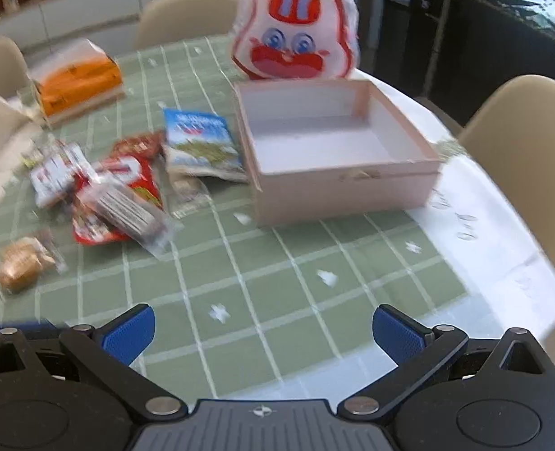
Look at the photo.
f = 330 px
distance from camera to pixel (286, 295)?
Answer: The range from the camera to pixel (286, 295) is 11 inches.
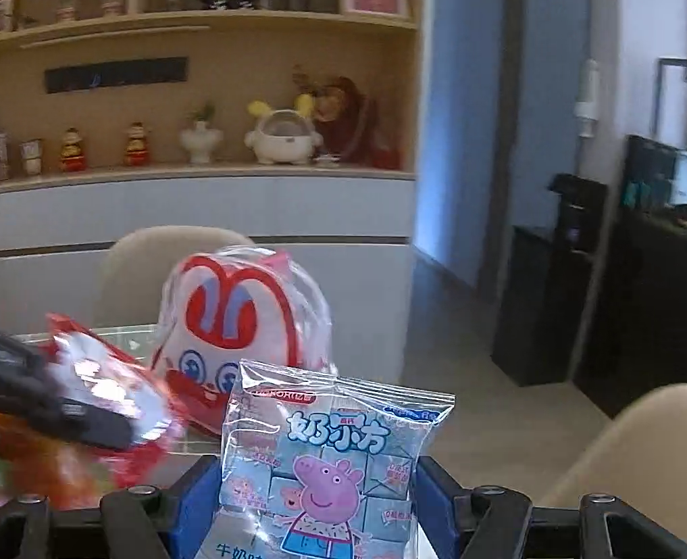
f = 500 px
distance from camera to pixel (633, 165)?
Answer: The range from the camera to pixel (633, 165) is 74 inches.
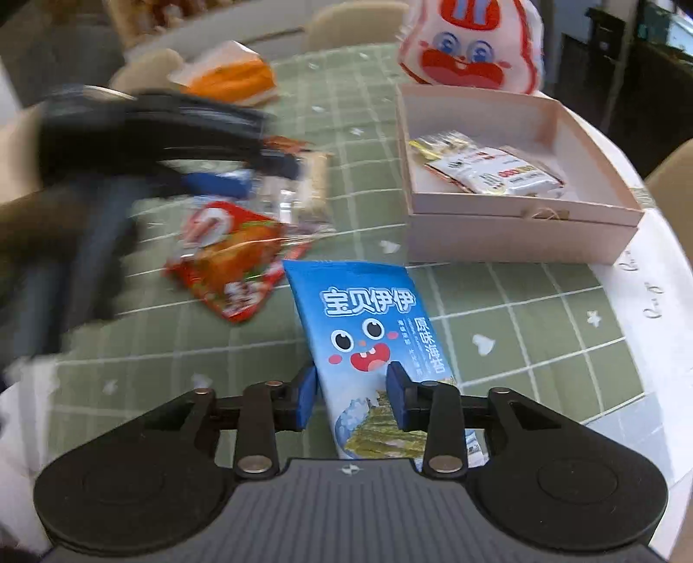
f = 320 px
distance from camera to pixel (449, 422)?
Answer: The range from the camera to pixel (449, 422) is 3 inches.
